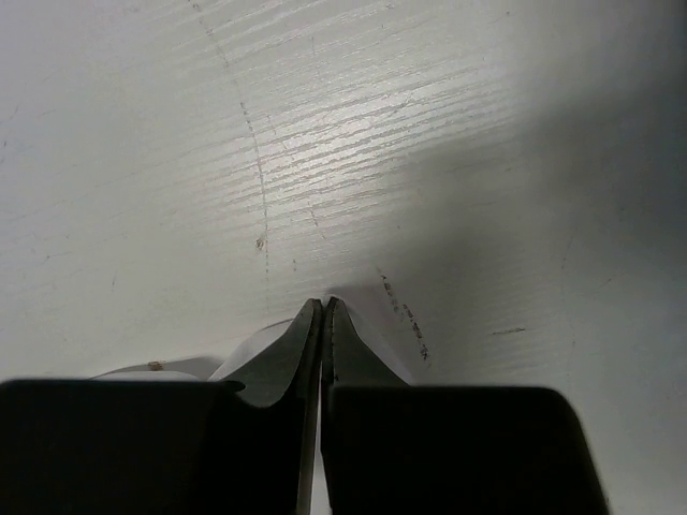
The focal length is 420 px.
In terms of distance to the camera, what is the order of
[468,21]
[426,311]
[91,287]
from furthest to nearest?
[91,287], [426,311], [468,21]

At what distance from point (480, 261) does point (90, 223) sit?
0.15 m

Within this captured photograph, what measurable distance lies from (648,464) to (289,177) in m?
0.17

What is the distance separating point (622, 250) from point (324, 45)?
120 millimetres

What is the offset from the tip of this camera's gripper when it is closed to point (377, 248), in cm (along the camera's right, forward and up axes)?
(1.8, 0.2, 2.2)

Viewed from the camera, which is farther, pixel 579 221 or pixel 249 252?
pixel 249 252

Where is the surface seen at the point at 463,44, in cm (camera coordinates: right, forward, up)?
(3.8, 13.2, 6.9)

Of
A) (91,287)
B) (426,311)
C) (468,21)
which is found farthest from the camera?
(91,287)

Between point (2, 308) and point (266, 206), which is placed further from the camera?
point (2, 308)

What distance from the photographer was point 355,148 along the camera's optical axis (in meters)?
0.14

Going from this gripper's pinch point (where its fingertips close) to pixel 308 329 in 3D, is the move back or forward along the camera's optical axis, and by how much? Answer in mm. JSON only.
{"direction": "back", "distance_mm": 39}

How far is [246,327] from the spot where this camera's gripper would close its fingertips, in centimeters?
3.8

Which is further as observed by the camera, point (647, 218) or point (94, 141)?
point (94, 141)

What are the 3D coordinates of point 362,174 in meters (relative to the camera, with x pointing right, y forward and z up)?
(0.006, 0.146, 0.031)

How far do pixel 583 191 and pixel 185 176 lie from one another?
139 mm

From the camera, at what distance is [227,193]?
15.6cm

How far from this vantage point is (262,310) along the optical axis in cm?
16.4

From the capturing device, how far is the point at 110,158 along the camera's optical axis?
0.16 m

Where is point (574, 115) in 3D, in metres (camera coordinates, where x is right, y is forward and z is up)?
(0.073, 0.131, 0.047)

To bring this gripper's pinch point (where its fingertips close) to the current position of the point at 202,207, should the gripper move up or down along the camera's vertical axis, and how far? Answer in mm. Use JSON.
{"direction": "up", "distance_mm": 38}

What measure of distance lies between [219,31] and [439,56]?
7.5cm

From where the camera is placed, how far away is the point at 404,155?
14.3 centimetres

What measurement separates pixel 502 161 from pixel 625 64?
0.04 m

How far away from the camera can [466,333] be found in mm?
153

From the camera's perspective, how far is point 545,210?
139 millimetres

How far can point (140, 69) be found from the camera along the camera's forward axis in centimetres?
15.1

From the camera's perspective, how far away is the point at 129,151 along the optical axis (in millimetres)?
159
